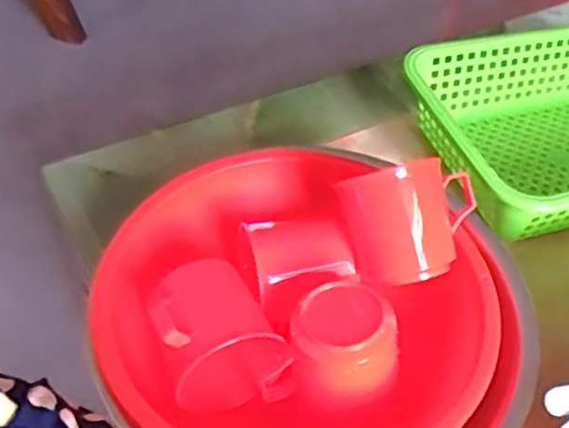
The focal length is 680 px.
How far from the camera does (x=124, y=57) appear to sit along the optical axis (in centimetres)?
156.3

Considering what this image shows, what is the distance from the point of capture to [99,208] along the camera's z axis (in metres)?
0.637

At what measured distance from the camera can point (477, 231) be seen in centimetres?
48.7

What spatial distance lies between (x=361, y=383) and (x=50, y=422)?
0.196 metres

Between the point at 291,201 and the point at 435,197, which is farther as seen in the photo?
the point at 291,201

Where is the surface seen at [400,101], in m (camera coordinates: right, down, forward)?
(0.129, -0.125, 0.746)

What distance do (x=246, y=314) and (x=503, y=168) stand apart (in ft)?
1.082

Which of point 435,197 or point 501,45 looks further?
point 501,45

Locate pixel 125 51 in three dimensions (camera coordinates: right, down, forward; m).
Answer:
(-0.367, -0.377, 1.583)

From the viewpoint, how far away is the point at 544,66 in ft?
2.291

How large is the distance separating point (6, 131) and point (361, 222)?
122.6cm

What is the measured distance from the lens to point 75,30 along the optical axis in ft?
5.303

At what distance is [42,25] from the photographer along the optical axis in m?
1.645

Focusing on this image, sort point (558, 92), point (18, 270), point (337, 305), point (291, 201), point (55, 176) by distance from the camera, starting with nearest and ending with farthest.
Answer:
1. point (337, 305)
2. point (291, 201)
3. point (55, 176)
4. point (558, 92)
5. point (18, 270)

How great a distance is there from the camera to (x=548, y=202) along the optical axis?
0.521m

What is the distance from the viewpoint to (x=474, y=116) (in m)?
0.707

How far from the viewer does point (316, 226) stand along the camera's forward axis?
0.501m

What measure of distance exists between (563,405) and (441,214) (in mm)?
139

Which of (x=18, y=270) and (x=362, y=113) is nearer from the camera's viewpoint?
(x=362, y=113)

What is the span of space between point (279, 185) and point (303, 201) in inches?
0.94

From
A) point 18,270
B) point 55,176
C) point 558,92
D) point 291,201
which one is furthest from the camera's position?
point 18,270

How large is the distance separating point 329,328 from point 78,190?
316 mm

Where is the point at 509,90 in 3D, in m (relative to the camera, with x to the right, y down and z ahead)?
(0.237, -0.131, 0.702)
